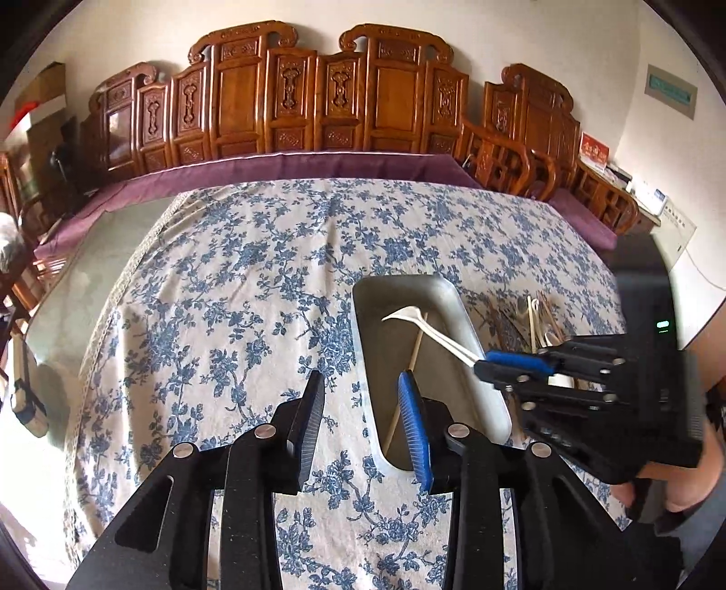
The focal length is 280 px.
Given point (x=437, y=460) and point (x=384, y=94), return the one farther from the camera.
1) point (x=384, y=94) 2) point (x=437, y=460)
1

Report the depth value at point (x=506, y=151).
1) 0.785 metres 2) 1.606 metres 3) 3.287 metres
1

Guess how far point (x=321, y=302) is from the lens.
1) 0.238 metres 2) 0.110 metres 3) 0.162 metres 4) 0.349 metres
4

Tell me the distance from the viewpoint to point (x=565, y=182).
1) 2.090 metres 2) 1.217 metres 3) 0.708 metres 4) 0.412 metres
2

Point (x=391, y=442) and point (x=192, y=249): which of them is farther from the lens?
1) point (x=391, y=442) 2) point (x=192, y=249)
2

